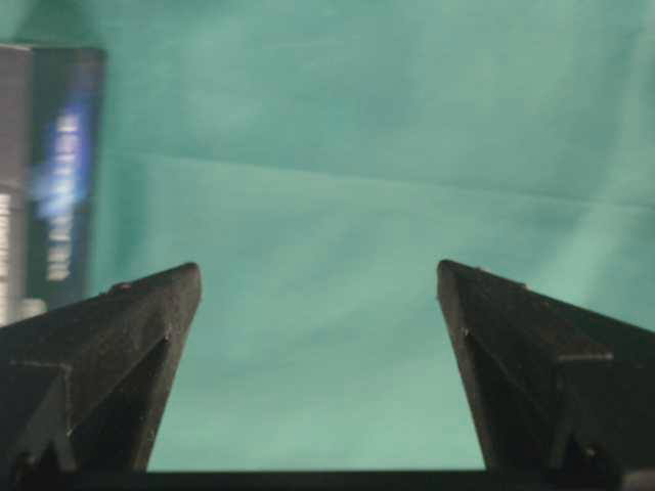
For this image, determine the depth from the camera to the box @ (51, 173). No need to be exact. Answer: Its depth is about 30 cm.
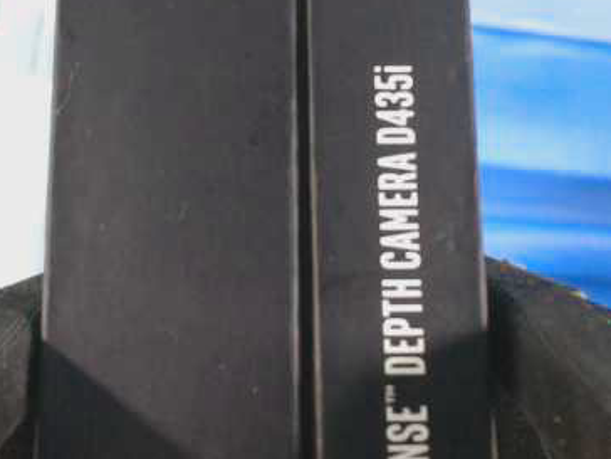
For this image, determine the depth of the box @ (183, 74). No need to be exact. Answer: Its depth is about 13 cm.
